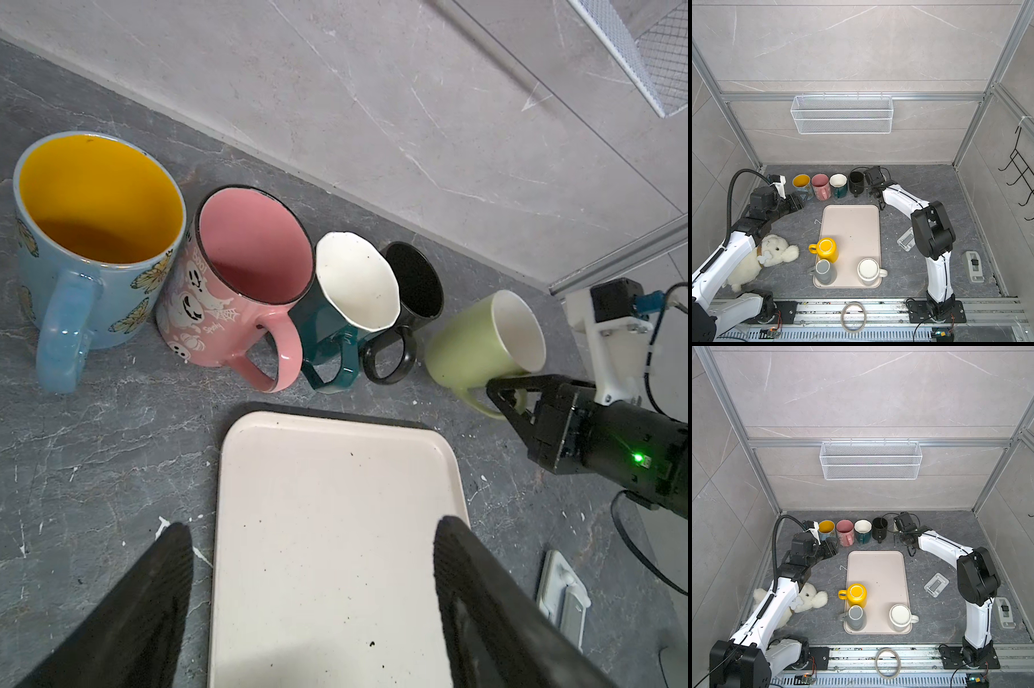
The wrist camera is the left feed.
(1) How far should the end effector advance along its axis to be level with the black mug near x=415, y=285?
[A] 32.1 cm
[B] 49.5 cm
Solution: [A]
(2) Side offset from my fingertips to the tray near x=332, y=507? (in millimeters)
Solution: 17 mm right.
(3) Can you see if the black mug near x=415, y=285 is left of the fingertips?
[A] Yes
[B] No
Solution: [B]
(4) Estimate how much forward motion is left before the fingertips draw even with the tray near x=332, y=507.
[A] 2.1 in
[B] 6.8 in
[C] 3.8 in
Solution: [B]
